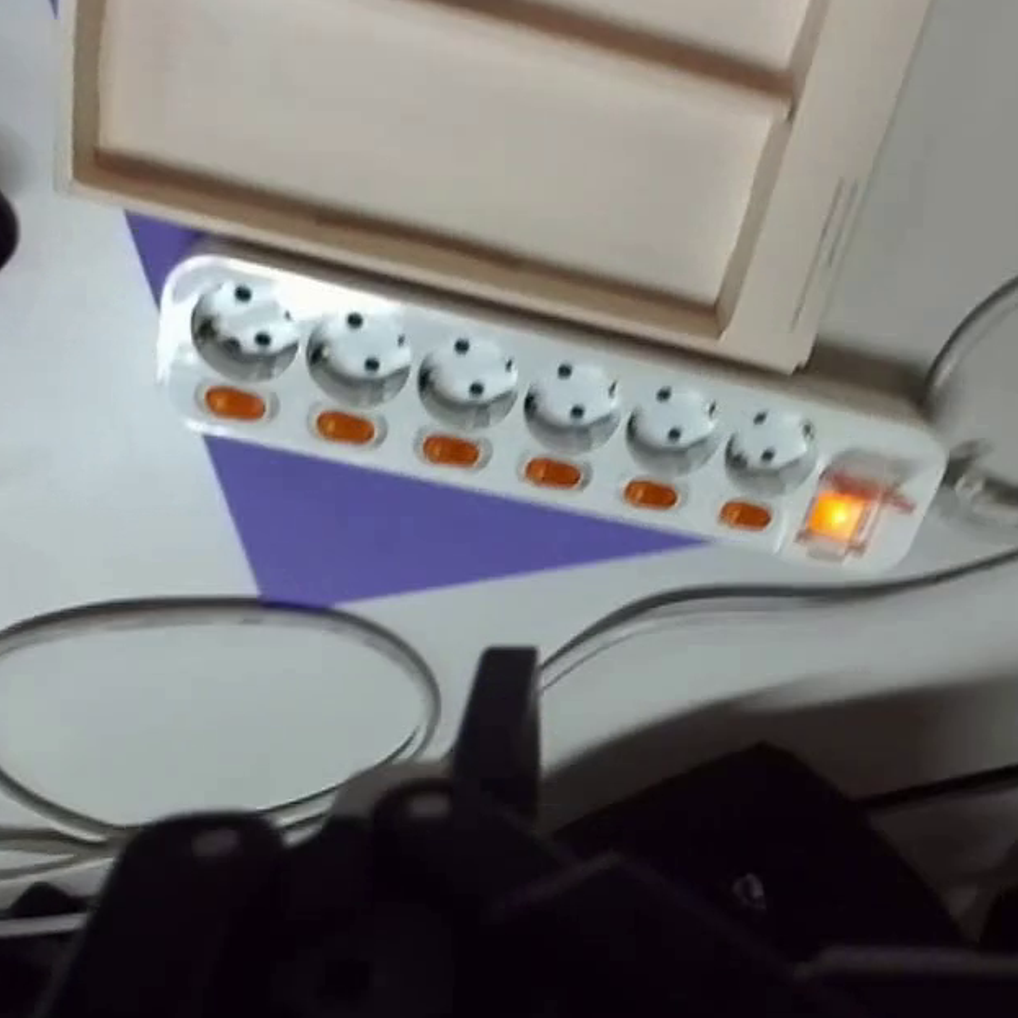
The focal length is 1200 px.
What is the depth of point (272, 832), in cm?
11.0
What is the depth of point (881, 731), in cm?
62.7
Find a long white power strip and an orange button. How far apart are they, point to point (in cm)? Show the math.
Long white power strip: pixel (327, 365), depth ≈ 46.9 cm
Orange button: pixel (654, 495), depth ≈ 49.7 cm
Difference in the image plane ≈ 13.7 cm
Depth difference = 49.7 - 46.9 = 2.8 cm
Distance = √(difference in the image plane² + depth difference²) = √(13.7² + 2.8²) = 14.0 cm
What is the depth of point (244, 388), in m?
0.457
